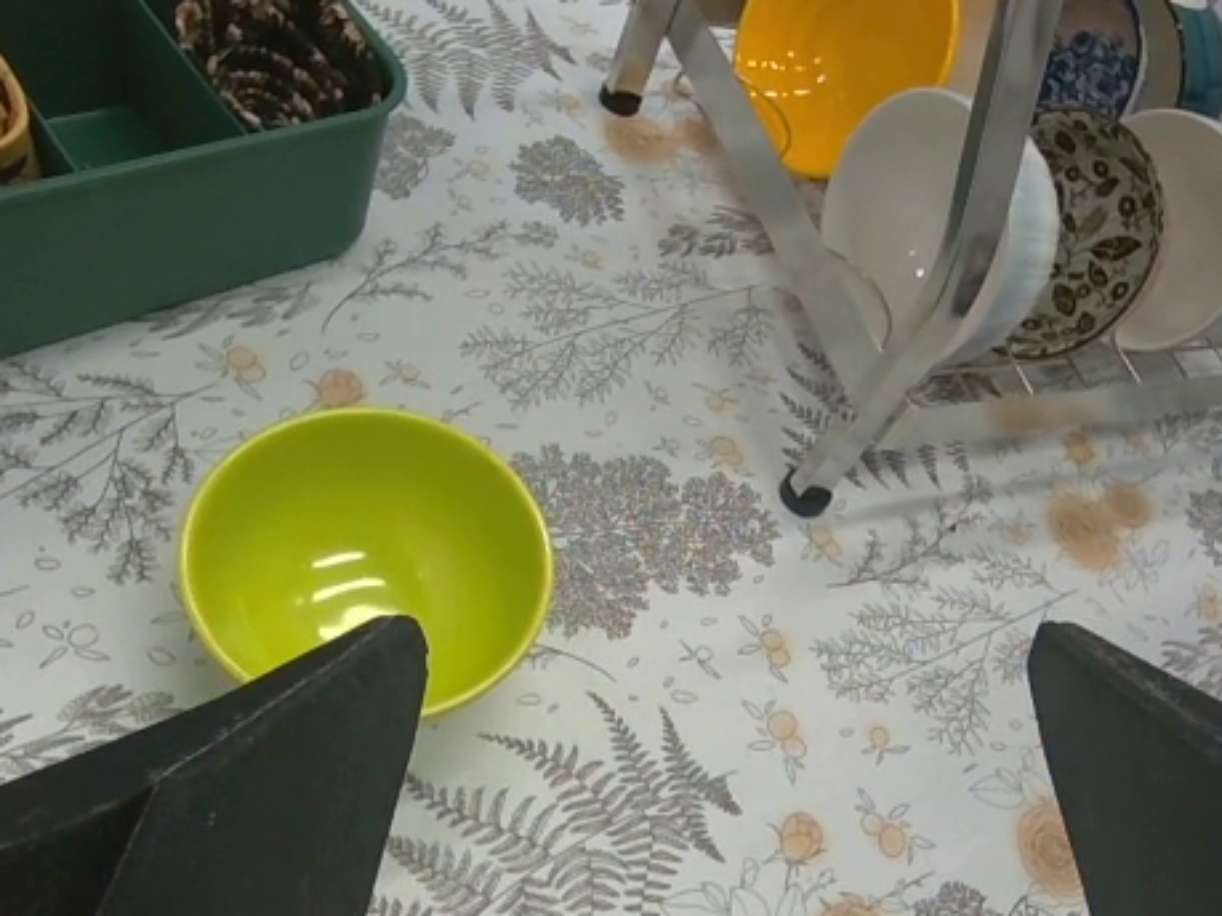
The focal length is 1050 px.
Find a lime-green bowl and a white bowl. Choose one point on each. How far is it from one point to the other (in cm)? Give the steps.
Lime-green bowl: at (344, 520), depth ≈ 36.1 cm
White bowl: at (1220, 190), depth ≈ 48.6 cm
Difference across the image ≈ 39.4 cm
Depth difference = 48.6 - 36.1 = 12.5 cm
Total distance = sqrt(difference across the image^2 + depth difference^2) = sqrt(39.4^2 + 12.5^2) = 41.3 cm
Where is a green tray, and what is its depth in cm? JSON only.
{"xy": [161, 209], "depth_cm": 35.6}
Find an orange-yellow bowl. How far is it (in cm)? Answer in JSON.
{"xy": [847, 22], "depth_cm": 51.3}
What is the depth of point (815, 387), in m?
0.515
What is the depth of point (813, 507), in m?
0.468
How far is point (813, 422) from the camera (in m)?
0.502
